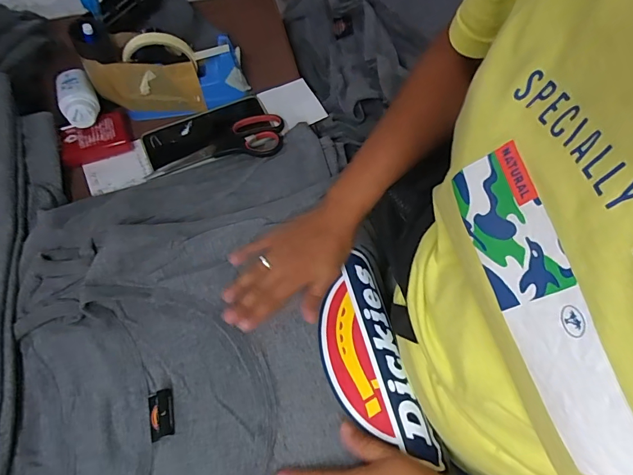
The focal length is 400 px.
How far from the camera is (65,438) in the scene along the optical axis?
0.371 metres

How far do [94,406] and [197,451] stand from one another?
10.9 cm

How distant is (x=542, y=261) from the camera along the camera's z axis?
0.187 metres

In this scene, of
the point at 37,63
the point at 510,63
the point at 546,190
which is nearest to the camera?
the point at 546,190

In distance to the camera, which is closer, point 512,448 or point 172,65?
point 512,448

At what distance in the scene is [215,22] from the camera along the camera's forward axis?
607 millimetres

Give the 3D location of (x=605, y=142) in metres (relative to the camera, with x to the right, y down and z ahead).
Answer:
(0.117, -0.038, 0.163)

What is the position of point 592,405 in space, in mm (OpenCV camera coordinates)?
(110, 67, 161)

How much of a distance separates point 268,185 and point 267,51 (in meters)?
0.258

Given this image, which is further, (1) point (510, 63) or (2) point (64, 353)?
(2) point (64, 353)

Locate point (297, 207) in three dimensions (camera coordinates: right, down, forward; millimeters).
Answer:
(-23, -35, 471)

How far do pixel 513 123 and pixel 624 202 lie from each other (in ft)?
0.224

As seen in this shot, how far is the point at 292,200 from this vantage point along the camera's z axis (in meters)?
0.474

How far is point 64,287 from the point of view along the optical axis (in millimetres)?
419

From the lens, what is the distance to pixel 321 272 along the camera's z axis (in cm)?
42.3

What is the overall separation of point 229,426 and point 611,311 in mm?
329

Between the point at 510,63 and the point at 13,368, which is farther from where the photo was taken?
the point at 13,368

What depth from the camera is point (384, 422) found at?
38.4 centimetres

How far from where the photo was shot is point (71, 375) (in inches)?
15.40

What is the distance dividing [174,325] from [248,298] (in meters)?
0.079

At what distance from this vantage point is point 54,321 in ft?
1.334

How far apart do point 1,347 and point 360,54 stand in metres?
0.583

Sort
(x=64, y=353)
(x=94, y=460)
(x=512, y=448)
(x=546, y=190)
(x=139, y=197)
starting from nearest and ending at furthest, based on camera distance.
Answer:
(x=546, y=190) < (x=512, y=448) < (x=94, y=460) < (x=64, y=353) < (x=139, y=197)
